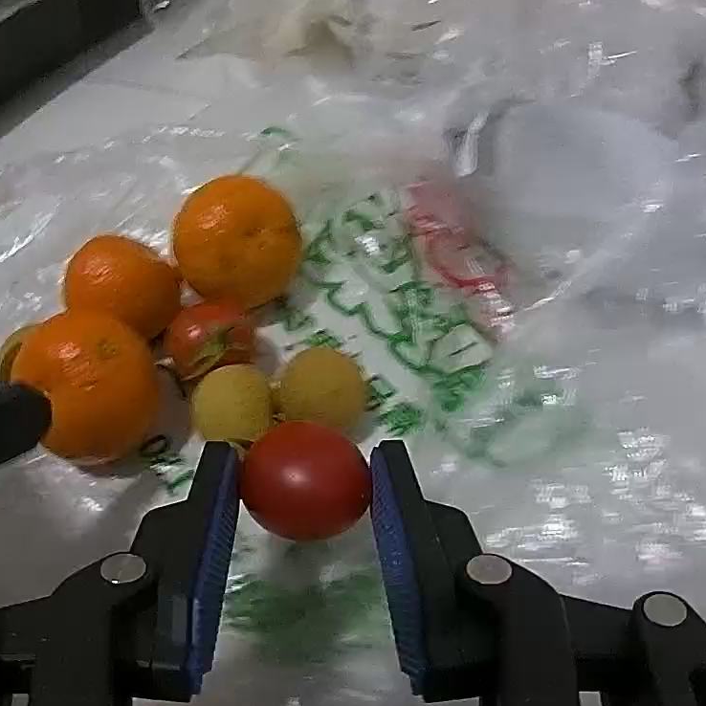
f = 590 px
Measure the width of the orange at 233,231 from the image.
Approx. 4.0 cm

how far away is the orange at 233,231 from the camera in this shot
Approx. 18.2 cm

